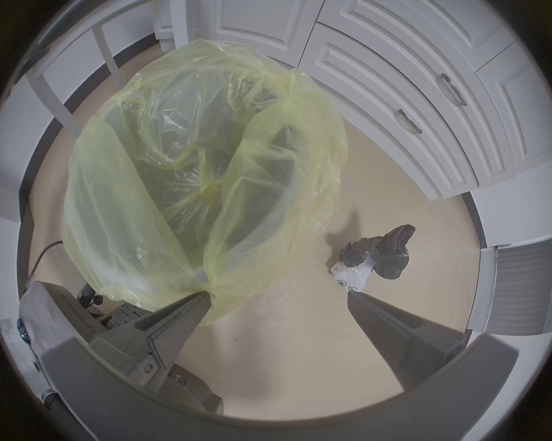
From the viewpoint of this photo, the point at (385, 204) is 43.0 cm away.
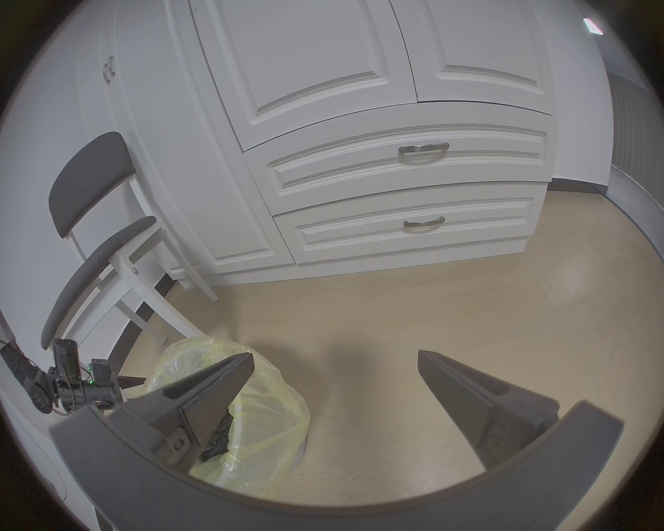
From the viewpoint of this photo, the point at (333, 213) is 45.0 cm away.
